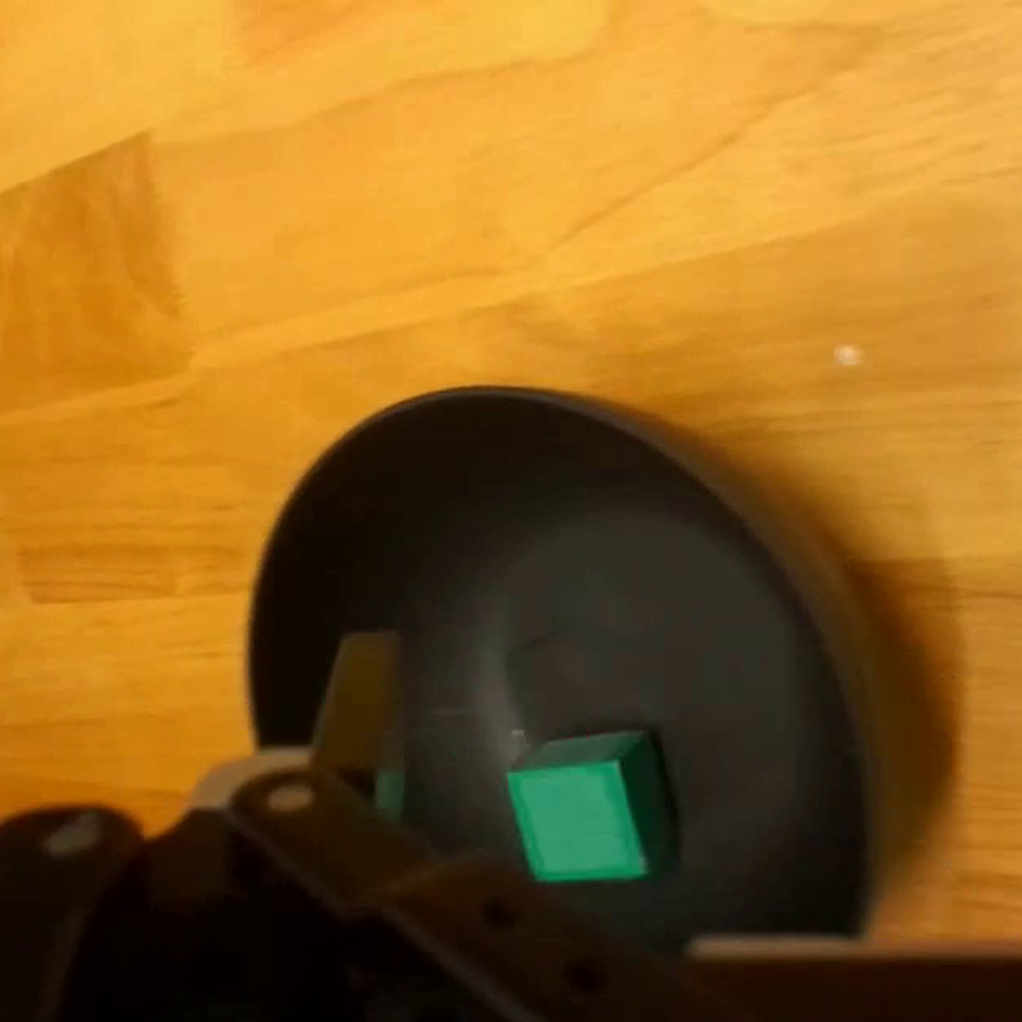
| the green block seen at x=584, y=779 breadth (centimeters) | 4.1 |
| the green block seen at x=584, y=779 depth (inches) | 12.1 |
